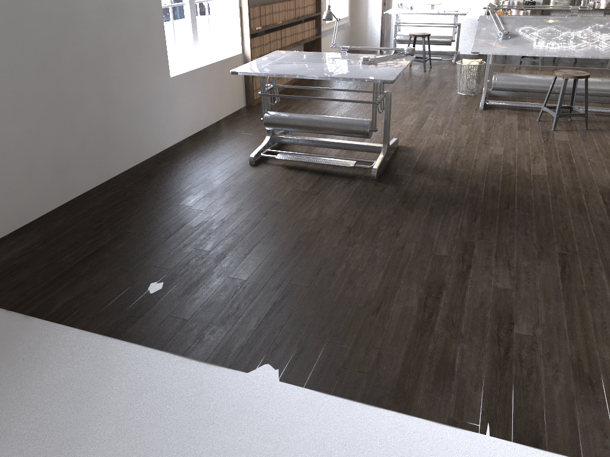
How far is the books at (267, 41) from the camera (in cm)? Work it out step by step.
Endpoints: (268, 33), (268, 52)
True size ≈ 24.6 cm
Apparent size = 52 - 33 = 19 px
Focal length ≈ 530 px
Distance from the camera = focal length × true size / apparent size = 530 × 24.6 / 19 = 686.2 cm
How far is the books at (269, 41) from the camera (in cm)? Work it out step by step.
Endpoints: (270, 32), (270, 52)
True size ≈ 24.7 cm
Apparent size = 52 - 32 = 20 px
Distance from the camera = focal length × true size / apparent size = 530 × 24.7 / 20 = 654.5 cm
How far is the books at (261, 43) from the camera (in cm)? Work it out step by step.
Endpoints: (260, 36), (260, 56)
True size ≈ 24.5 cm
Apparent size = 56 - 36 = 20 px
Distance from the camera = focal length × true size / apparent size = 530 × 24.5 / 20 = 649.2 cm
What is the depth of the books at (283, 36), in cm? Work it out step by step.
Endpoints: (283, 28), (283, 47)
True size ≈ 24.3 cm
Apparent size = 47 - 28 = 19 px
Distance from the camera = focal length × true size / apparent size = 530 × 24.3 / 19 = 677.8 cm
